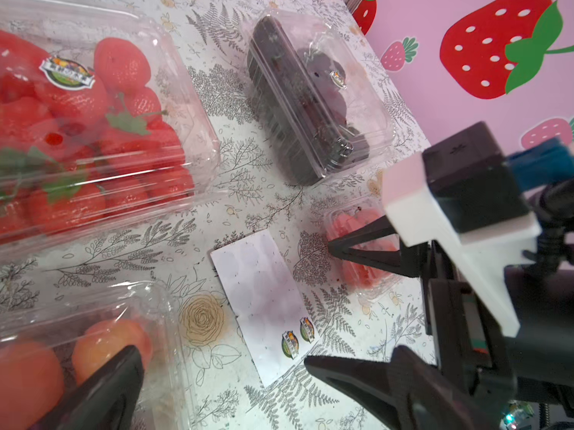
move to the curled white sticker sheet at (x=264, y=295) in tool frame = 0.5 cm to the left / 9.0 cm down / 12.0 cm forward
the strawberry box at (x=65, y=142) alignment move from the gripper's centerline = 12.6 cm to the left / 5.1 cm up
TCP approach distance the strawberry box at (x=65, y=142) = 9.6 cm
